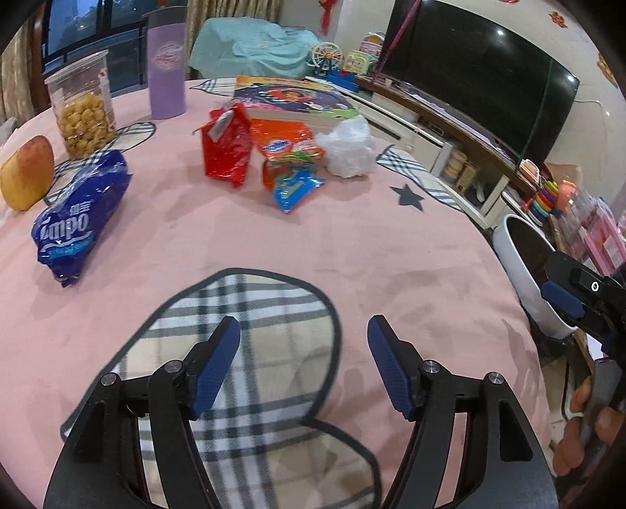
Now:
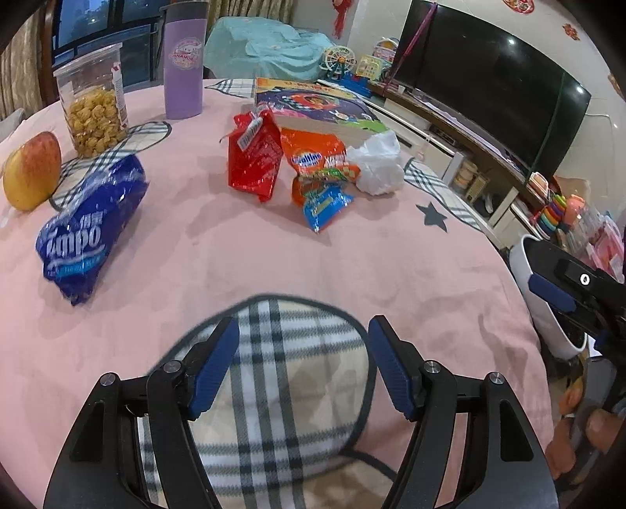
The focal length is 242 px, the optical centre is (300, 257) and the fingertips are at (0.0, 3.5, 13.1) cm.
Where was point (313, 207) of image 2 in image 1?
[283, 190]
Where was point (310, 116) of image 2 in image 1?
[284, 108]
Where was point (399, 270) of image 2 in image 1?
[369, 247]
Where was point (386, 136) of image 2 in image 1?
[355, 121]
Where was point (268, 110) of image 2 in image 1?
[239, 103]
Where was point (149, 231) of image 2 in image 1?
[132, 219]
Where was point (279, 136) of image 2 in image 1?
[249, 126]
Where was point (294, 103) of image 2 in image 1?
[270, 97]
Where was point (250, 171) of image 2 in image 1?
[224, 160]
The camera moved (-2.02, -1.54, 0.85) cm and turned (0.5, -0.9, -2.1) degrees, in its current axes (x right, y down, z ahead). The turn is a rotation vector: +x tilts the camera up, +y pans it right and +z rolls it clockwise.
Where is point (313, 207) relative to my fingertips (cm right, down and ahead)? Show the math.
Match in image 1: (283, 190)
Lens distortion: small
Without the rotation = (283, 190) rotated by (-0.5, 0.9, 2.1) degrees = (289, 192)
Disparity in x = 289 - 313 = -24 px
Pixels from centre = 289 - 300 = -11 px
Depth = (focal length · move right - pixels from centre · move ahead) / disparity = (242 · (-2.02) - (-11) · 0.85) / (-24) = (-488.84 - (-9.35)) / (-24) = -479.49 / (-24) = 20.0 cm
Right of the camera = (x - centre x) · depth / focal length = (313 - 300) · 20.0 / 242 = 1.1 cm
Down from the camera = (y - centre y) · depth / focal length = (207 - 257) · 20.0 / 242 = -4.1 cm
Offset = (right, down, depth) - fingertips = (1.1, -4.1, 20.0) - (0.0, 3.5, 13.1) = (1.1, -7.6, 6.9) cm
Is that point where the fingertips would close? no
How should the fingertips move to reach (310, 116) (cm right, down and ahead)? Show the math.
Match in image 1: (284, 108)
Lens distortion: too large to triangulate
Depth ≈ 24.3 cm
Right of the camera ≈ 1.1 cm
Down from the camera ≈ -16.2 cm
Offset = (right, down, depth) - fingertips = (1.1, -16.2, 24.3) - (0.0, 3.5, 13.1) = (1.1, -19.7, 11.2) cm
Is that point where the fingertips would close? no
